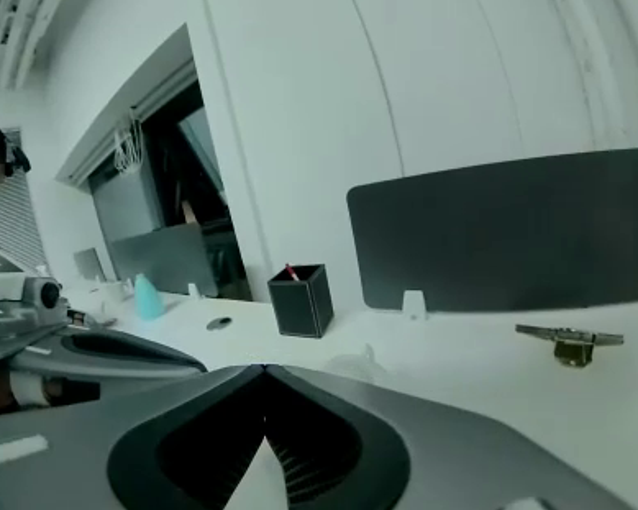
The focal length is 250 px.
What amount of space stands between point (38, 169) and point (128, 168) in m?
1.353

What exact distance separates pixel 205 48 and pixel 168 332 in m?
0.923

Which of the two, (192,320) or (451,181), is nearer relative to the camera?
(451,181)

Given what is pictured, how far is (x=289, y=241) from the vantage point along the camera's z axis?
78.1 centimetres

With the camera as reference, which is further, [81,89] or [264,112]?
[81,89]

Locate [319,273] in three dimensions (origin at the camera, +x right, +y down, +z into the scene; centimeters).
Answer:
(0.0, 3.3, 45.4)

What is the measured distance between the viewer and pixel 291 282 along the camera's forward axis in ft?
1.403

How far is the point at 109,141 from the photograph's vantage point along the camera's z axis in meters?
1.202

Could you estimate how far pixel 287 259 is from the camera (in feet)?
2.640

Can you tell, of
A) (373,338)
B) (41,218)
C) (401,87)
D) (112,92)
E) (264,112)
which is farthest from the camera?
(41,218)

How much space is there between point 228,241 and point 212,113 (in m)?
0.686

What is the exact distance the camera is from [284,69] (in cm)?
60.1

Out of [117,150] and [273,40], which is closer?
[273,40]

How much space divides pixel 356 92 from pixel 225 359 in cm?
69.2

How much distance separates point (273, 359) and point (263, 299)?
474 mm

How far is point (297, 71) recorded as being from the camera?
1.946 feet

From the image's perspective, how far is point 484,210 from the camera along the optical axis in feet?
1.128

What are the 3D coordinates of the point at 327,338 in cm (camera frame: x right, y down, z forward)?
(1.7, 15.1, 44.5)

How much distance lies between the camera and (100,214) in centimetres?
181.9

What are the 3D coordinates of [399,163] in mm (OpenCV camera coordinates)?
(208, -226, 601)

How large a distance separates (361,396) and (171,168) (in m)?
1.628

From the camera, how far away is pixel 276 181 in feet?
2.388

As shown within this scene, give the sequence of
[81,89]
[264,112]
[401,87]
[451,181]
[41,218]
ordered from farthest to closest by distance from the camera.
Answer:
[41,218]
[81,89]
[264,112]
[401,87]
[451,181]
